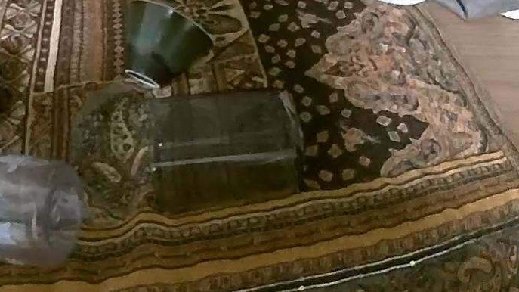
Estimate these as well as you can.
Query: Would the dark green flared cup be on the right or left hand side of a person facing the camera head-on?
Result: Right
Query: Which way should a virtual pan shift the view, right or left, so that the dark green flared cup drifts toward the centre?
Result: Left
